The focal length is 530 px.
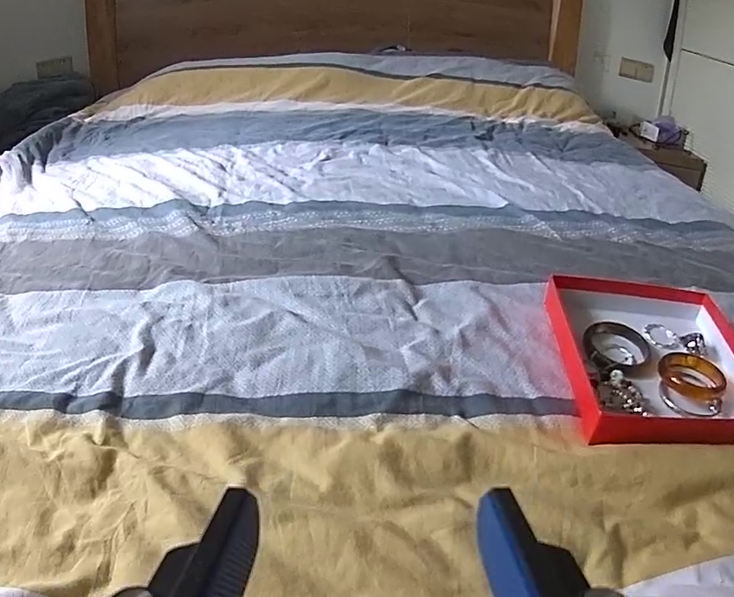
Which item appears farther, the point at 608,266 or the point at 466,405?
the point at 608,266

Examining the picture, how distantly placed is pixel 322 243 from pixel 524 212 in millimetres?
332

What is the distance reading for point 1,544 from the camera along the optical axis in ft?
0.91

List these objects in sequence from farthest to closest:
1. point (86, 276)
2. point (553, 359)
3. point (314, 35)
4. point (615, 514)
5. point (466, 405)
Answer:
1. point (314, 35)
2. point (86, 276)
3. point (553, 359)
4. point (466, 405)
5. point (615, 514)

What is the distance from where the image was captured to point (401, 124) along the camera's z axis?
1.25 metres

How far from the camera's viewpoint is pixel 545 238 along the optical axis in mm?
709

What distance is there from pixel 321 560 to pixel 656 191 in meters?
1.01

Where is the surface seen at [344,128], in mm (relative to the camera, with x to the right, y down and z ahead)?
(-51, -394, 1189)

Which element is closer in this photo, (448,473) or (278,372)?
(448,473)

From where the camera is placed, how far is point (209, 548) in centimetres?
8.8

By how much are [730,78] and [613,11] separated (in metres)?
0.56

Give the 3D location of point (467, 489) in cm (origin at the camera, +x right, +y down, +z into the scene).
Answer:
(7.1, 13.3, 35.2)

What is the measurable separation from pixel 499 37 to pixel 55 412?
1927 millimetres

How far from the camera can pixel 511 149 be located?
3.705 feet

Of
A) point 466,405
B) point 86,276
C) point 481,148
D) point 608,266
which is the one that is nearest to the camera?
point 466,405

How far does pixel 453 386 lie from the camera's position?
0.44 meters

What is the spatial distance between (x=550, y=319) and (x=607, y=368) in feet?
0.29

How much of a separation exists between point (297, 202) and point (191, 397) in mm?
444

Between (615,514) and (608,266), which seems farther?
(608,266)

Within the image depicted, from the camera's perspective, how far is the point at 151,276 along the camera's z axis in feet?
1.93

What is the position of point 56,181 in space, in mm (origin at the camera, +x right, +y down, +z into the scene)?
(-614, -249, 915)

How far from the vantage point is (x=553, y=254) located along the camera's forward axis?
671 millimetres

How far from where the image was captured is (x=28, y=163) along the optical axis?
1019 mm
